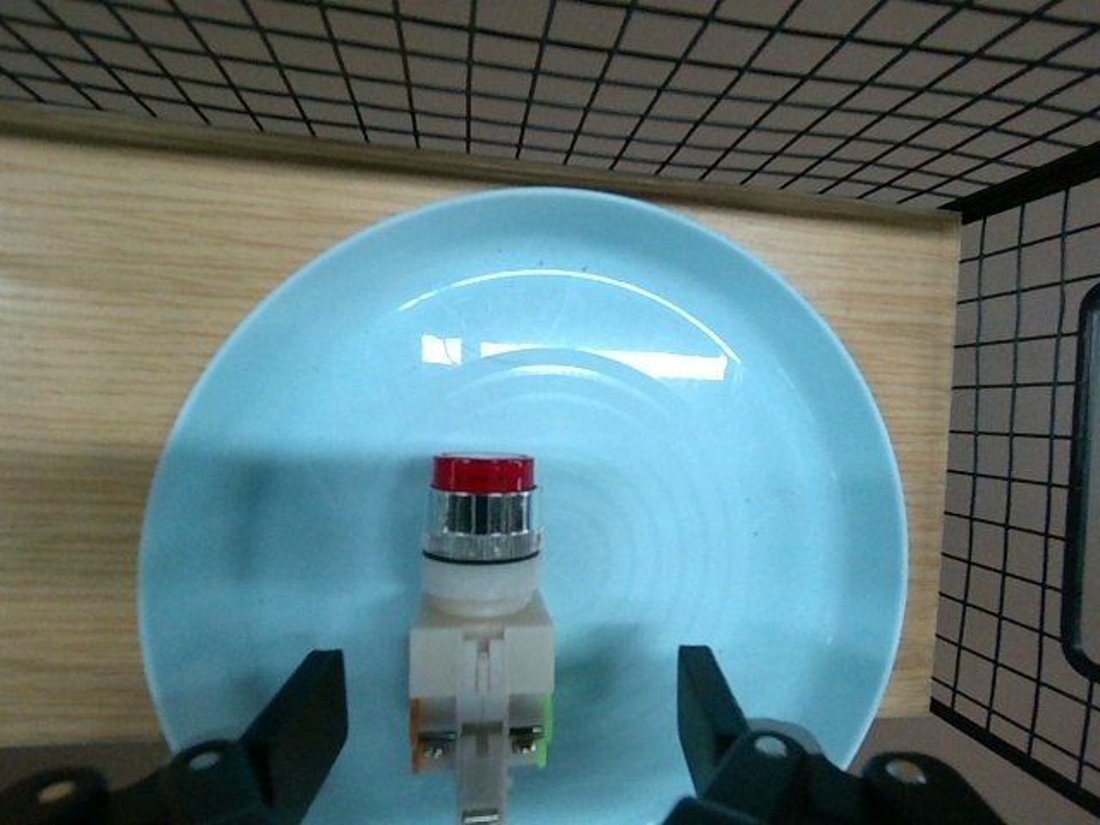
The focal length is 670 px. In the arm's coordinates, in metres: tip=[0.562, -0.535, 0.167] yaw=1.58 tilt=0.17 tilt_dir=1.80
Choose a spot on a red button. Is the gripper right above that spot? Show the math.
Red button: pixel (483, 602)
Where the gripper would land: (513, 671)
Offset right in the image: about -0.007 m
Offset up in the image: about 0.023 m
Image right, in the arm's axes = (cos(yaw), sin(yaw)) = (cos(1.58), sin(1.58)) = (-0.009, 1.000)
Image up, in the arm's axes = (-sin(yaw), cos(yaw)) = (-1.000, -0.009)
Move = offset right * image right + offset up * image up = -0.007 * (-0.009, 1.000) + 0.023 * (-1.000, -0.009) = (-0.023, -0.007) m
Target = tip + move = (0.562, -0.535) + (-0.023, -0.007) = (0.539, -0.542) m
Distance to move = sqrt((-0.023)^2 + (-0.007)^2) = 0.024 m
Lined up (within 0.02 m)? 0.024 >= 0.02, so no
